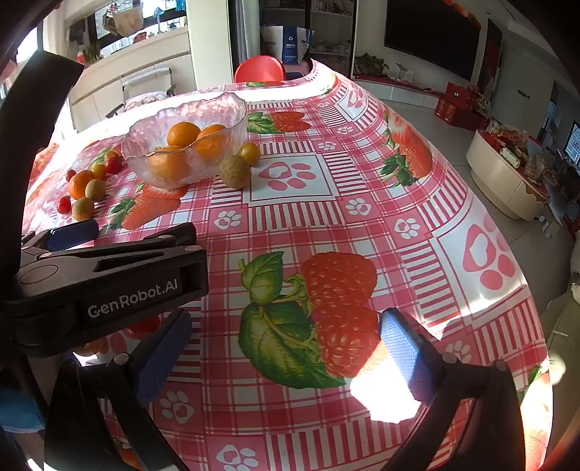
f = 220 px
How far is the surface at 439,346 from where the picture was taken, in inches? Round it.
Approx. 4 inches
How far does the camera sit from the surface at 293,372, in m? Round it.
Approx. 0.10 meters
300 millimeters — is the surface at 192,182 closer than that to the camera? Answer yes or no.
Yes
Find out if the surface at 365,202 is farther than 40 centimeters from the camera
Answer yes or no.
No
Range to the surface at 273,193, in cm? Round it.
Approx. 17 centimeters
